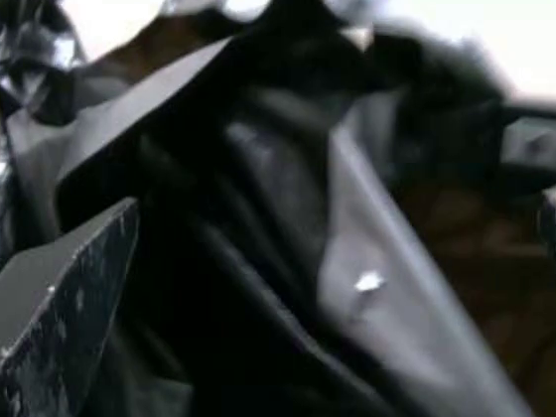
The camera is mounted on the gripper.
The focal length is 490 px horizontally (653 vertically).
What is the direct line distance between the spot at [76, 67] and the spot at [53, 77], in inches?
0.5 inches.
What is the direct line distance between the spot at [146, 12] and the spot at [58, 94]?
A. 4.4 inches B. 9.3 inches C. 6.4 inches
A
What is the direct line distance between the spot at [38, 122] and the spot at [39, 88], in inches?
0.5 inches.
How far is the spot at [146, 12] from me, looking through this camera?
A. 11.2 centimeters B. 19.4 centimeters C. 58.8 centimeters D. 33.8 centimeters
D
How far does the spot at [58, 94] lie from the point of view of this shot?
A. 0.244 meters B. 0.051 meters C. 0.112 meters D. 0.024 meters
A
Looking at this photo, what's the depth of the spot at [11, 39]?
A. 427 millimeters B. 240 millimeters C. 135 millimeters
B
